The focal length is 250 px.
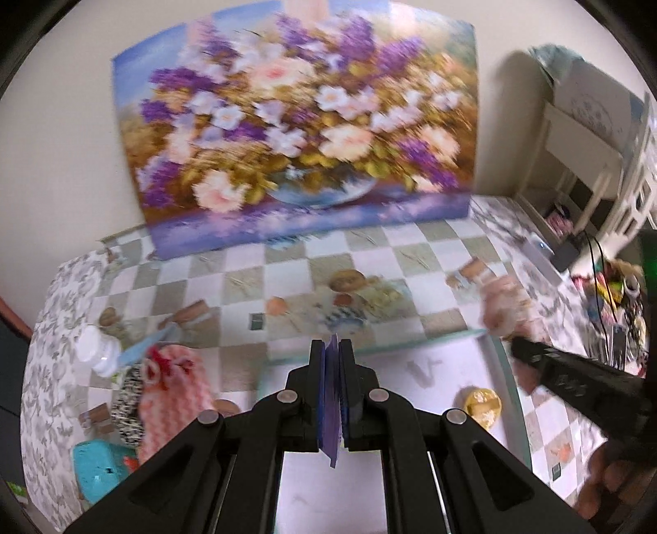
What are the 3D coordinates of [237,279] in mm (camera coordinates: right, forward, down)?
(-135, 363, -4)

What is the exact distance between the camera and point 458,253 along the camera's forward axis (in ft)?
1.244

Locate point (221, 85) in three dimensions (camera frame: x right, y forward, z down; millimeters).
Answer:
(-146, 246, -272)

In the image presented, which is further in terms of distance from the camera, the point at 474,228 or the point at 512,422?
the point at 474,228

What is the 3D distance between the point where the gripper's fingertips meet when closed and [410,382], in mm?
187

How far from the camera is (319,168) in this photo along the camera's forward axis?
0.347 metres

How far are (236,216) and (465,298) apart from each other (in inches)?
14.68

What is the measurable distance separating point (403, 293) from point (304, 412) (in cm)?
29.1

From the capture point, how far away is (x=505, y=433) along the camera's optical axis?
21.1 centimetres

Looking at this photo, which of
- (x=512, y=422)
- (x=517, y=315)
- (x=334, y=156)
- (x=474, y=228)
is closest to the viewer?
(x=517, y=315)

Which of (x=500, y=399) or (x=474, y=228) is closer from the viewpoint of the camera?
(x=500, y=399)

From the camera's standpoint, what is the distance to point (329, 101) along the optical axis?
0.943 ft

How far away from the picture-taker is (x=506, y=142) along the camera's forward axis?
40.3 cm

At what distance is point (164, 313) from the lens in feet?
1.087

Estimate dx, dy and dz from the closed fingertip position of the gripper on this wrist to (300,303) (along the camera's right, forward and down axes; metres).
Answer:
(-0.035, 0.207, -0.006)

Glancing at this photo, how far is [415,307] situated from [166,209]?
0.412m

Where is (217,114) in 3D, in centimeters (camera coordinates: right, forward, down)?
(-15.4, 27.2, -23.6)

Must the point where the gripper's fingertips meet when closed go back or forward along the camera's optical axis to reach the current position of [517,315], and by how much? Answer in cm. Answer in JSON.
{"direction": "forward", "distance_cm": 3.3}

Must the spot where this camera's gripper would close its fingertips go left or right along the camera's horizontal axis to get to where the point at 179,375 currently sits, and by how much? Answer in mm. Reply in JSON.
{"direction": "left", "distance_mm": 149}

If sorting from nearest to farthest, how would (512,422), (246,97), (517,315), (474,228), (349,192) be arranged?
(517,315)
(512,422)
(246,97)
(349,192)
(474,228)

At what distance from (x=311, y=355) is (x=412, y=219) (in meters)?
0.379

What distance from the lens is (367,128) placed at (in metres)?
0.317

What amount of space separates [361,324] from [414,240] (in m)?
0.179

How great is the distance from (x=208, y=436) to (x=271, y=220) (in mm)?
363

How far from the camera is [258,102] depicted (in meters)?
0.274

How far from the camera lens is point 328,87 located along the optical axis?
27.4 cm

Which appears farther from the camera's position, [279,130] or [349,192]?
[349,192]
